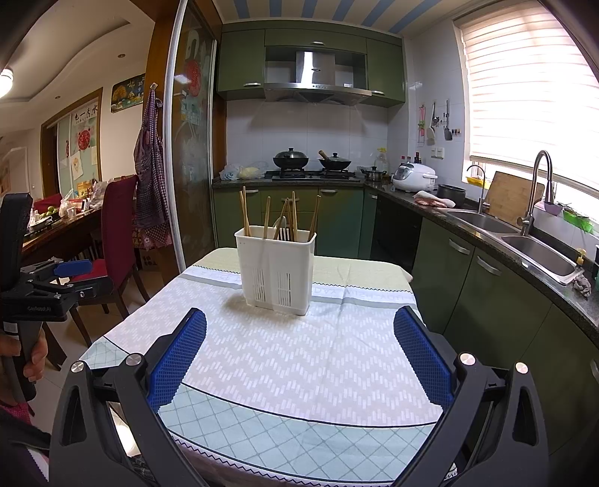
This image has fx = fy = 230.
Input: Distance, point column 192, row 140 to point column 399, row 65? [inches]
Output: 79.7
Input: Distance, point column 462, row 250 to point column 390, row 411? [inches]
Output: 30.4
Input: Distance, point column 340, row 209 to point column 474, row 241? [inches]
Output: 52.5
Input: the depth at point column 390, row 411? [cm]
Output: 24.1
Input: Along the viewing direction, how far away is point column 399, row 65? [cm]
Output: 156.3
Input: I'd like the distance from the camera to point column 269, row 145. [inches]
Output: 86.4
